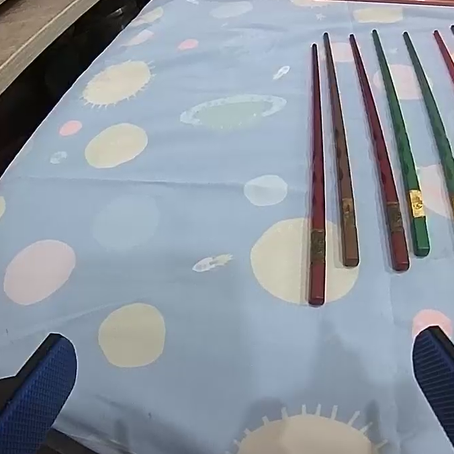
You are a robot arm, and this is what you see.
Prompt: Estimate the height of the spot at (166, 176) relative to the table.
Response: Measured up from the table, the spot at (166, 176) is at 0.000m.

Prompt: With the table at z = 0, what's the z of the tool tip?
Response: The fingertips are 0.053m off the table.

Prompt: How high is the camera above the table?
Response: The camera is 0.174m above the table.

